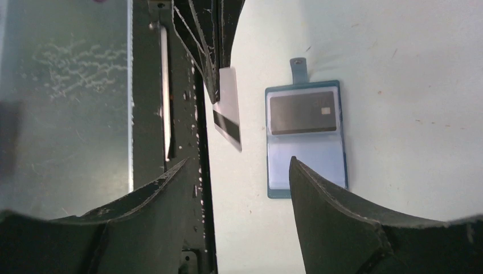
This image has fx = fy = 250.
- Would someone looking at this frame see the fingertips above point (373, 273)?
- yes
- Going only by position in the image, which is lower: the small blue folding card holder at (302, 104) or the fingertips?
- the fingertips
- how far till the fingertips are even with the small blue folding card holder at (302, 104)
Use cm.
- 16.4 cm
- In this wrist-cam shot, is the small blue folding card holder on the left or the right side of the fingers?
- right
